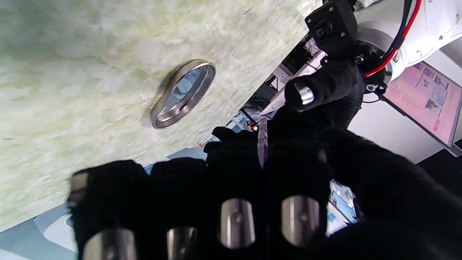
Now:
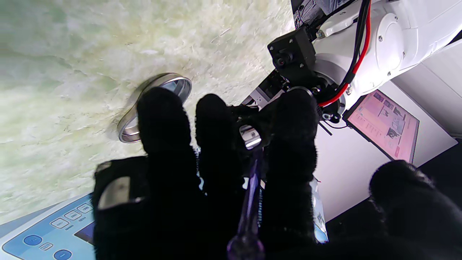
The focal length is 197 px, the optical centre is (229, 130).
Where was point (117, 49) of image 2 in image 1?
[146, 42]
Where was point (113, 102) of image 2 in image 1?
[146, 93]
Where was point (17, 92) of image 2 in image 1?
[66, 92]
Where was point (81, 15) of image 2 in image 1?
[113, 14]
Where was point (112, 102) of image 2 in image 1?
[144, 93]
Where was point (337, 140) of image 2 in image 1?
[367, 113]
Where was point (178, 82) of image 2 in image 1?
[202, 68]
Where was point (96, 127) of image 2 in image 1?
[132, 117]
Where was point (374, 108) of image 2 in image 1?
[411, 78]
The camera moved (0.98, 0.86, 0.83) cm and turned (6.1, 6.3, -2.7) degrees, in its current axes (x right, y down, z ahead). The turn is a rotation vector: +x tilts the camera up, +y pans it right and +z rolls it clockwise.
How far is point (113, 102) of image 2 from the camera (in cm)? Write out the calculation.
In image 1: (146, 93)
Lens distortion: small
With the camera's turn undone = (146, 93) rotated by (-6.1, -6.3, 2.7) degrees = (122, 108)
Parallax in x = 122 - 113 = 9 px, too small to triangulate
Depth ~ 33.4 cm
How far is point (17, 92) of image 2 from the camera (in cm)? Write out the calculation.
In image 1: (66, 92)
Lens distortion: too large to triangulate
Depth ~ 21.4 cm
